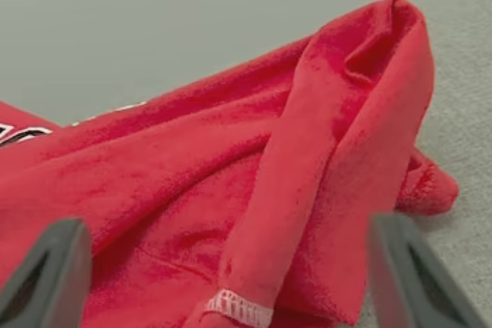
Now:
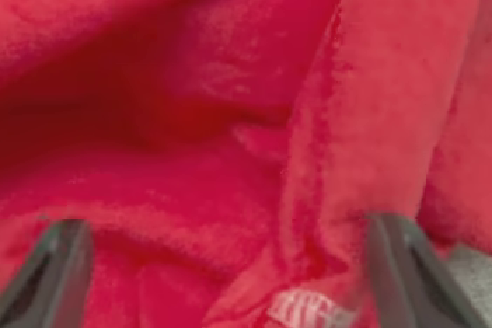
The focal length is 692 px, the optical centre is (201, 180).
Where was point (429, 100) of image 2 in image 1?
[269, 268]
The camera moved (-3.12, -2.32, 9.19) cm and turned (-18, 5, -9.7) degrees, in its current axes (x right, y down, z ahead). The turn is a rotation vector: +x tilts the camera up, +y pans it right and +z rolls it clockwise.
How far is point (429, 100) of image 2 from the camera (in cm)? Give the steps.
In image 1: (269, 268)
Lens distortion: small
Without the rotation = (269, 268) rotated by (18, -5, 9.7) degrees = (211, 55)
Parallax in x = 211 − 429 = -218 px
Pixels from centre = 211 − 201 = 10 px
Depth = (focal length × move right − pixels from centre × move ahead) ÷ parallax = (692 × (-3.12) − 10 × 9.19) ÷ (-218) = (-2159.04 − 91.9) ÷ (-218) = -2250.94 ÷ (-218) = 10.3 cm
